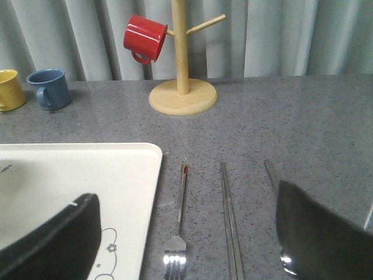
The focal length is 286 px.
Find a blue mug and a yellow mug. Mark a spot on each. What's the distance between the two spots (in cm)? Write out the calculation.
Blue mug: pixel (51, 88), depth ≈ 58.6 cm
Yellow mug: pixel (10, 89), depth ≈ 60.6 cm
Offset in the image plane ≈ 9.4 cm
Depth offset = 60.6 - 58.6 = 2.0 cm
Total distance = sqrt(offset in the image plane^2 + depth offset^2) = sqrt(9.4^2 + 2.0^2) = 9.6 cm
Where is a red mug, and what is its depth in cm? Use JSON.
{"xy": [144, 38], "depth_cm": 51.9}
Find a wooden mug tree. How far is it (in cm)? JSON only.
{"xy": [182, 82], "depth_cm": 60.2}
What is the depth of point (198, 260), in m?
0.32
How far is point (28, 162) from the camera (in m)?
0.47
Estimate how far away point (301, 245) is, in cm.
9.6
